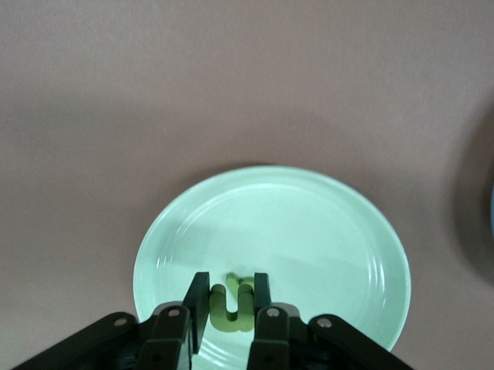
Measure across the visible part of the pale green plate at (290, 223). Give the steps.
Actual size ≈ 17.7 cm
Edges: (146, 235), (407, 266)
Size in pixels = √((407 − 146)² + (266 − 235)²) = 263 px
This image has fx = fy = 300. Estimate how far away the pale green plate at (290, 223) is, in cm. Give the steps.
Depth = focal length × actual size ÷ size in pixels = 300 × 17.7 ÷ 263 = 20.2 cm
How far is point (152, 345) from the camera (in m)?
0.091
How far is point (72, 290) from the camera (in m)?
0.250
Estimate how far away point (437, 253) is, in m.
0.225
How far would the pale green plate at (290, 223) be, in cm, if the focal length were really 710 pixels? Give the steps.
Depth = focal length × actual size ÷ size in pixels = 710 × 17.7 ÷ 263 = 47.8 cm
